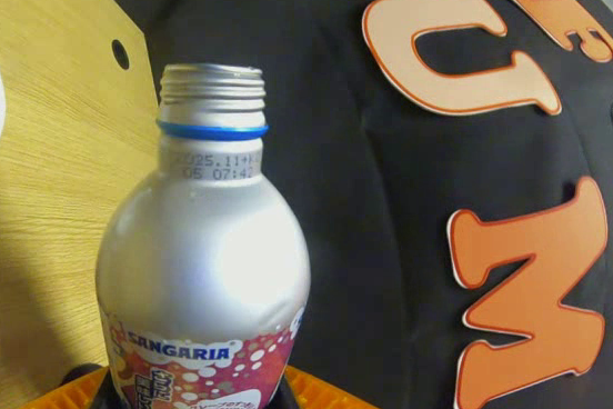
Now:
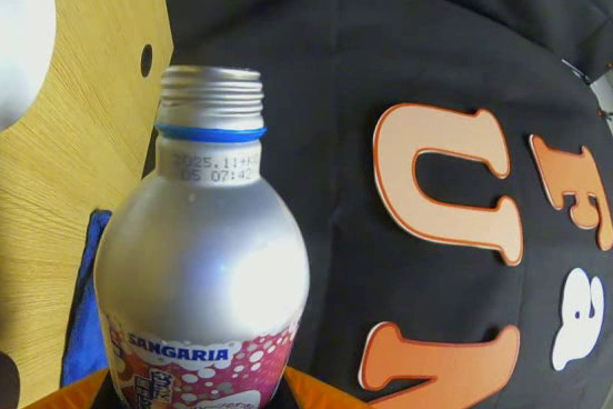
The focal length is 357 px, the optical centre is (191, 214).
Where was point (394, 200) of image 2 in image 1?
[413, 88]
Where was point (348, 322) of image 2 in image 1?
[422, 221]
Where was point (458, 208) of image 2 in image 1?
[476, 75]
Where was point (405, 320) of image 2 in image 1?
[478, 201]
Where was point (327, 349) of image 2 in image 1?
[411, 256]
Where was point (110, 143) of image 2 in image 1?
[119, 136]
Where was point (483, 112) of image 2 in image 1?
out of view
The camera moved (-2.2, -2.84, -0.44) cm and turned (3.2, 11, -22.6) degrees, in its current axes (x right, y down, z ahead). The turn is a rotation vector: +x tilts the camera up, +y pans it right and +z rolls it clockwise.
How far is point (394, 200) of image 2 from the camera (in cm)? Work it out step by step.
Same point in image 1: (413, 88)
Lens distortion: too large to triangulate
Estimated depth ≈ 44.6 cm
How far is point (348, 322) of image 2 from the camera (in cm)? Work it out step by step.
Same point in image 1: (422, 221)
Lens distortion: too large to triangulate
Estimated depth ≈ 42.3 cm
